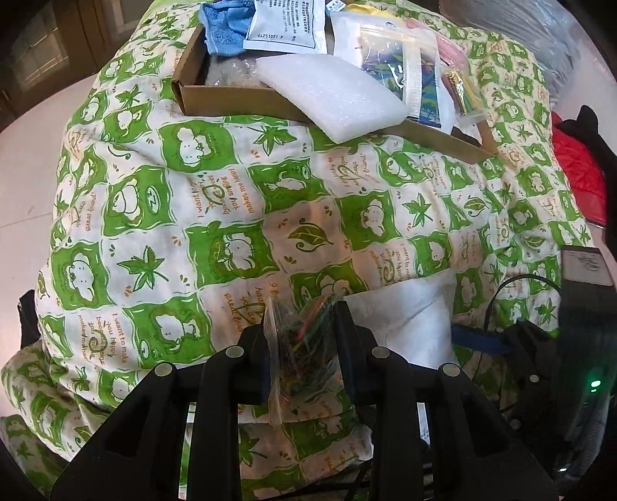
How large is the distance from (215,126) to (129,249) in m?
0.086

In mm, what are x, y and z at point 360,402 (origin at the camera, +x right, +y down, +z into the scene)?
(17, 47, 63)

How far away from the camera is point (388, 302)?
0.141m

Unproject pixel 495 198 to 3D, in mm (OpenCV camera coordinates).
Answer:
(212, -61, 199)

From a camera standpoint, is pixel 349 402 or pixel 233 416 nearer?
pixel 233 416

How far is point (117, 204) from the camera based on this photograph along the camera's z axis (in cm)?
9.6

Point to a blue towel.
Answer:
(223, 30)

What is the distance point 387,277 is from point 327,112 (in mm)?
105

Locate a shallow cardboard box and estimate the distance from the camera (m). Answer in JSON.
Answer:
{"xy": [231, 98], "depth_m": 0.115}

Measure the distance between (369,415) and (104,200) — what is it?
0.193 m

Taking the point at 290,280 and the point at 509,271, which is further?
the point at 509,271

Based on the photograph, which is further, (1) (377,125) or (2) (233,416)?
(1) (377,125)

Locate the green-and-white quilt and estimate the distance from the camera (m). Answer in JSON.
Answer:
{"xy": [162, 231], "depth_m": 0.105}

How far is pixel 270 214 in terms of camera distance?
13.2 centimetres

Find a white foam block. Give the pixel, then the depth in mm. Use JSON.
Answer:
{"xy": [331, 96], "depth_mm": 103}

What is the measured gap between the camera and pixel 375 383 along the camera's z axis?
0.064m

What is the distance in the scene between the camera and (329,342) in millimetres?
105

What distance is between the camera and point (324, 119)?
0.099 m

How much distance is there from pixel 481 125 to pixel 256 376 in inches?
12.19

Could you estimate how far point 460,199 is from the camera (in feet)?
0.599

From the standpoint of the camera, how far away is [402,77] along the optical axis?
0.434 feet
